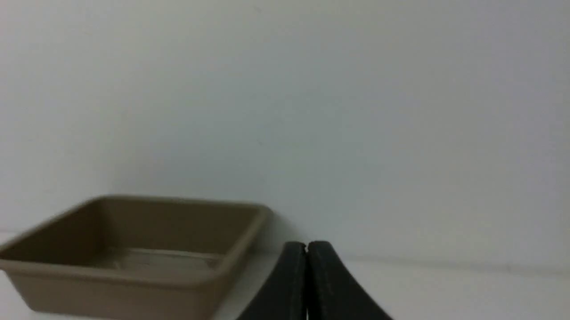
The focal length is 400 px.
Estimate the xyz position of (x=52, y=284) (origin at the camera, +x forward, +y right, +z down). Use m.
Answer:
(0.473, -0.281, 0.137)

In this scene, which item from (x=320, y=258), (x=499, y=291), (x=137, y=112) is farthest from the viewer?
(x=137, y=112)

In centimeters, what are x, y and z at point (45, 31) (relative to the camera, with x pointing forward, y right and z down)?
(66.9, -40.9, -22.5)

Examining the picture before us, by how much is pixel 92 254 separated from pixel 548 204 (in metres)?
0.662

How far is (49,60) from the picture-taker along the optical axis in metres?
0.680

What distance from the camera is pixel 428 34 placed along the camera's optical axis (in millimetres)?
528

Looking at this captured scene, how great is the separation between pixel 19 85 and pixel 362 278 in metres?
0.664

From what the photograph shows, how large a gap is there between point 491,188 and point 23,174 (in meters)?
0.784

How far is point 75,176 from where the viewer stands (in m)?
0.718

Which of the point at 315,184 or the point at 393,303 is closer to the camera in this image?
the point at 393,303

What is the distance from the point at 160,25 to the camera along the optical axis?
62.2cm

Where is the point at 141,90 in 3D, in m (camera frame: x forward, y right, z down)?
(0.653, -0.245, -0.124)

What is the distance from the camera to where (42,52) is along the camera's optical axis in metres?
0.679

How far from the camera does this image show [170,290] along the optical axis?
0.438 metres

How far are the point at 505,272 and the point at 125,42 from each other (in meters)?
0.669

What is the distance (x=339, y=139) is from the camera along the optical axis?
589 mm

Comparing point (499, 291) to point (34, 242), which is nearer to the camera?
point (34, 242)

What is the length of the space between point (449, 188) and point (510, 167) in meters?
0.080

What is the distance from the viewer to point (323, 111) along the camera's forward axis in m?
0.587

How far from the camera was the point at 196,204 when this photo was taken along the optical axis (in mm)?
632

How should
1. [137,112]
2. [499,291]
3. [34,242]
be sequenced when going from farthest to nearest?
[137,112] > [499,291] > [34,242]

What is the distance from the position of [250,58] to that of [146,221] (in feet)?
1.012
